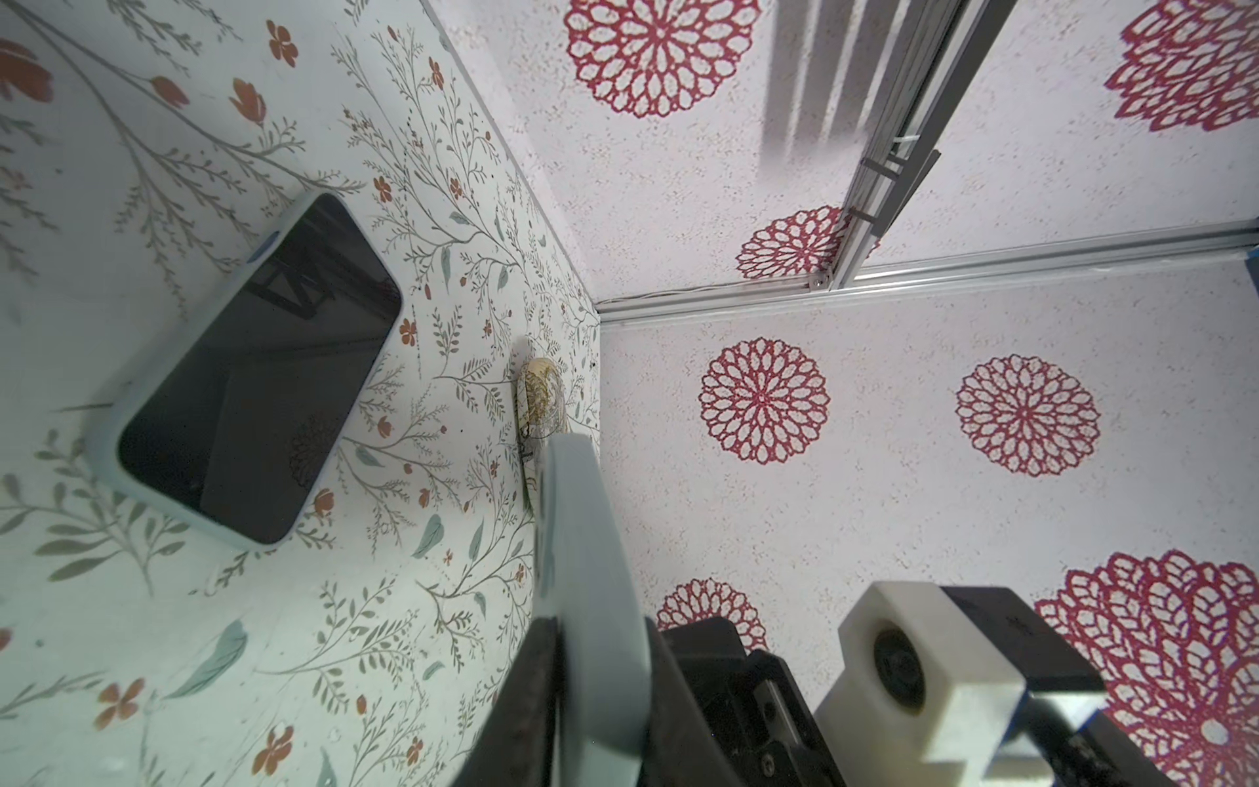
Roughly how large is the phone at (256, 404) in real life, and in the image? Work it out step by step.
Physical size ≈ 13.9 cm
Edges: (160, 510), (383, 265)
Size in the image = √((383 - 160)² + (510 - 265)²) = 331 px
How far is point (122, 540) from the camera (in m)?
0.135
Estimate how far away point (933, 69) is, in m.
0.323
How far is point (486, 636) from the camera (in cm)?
33.4
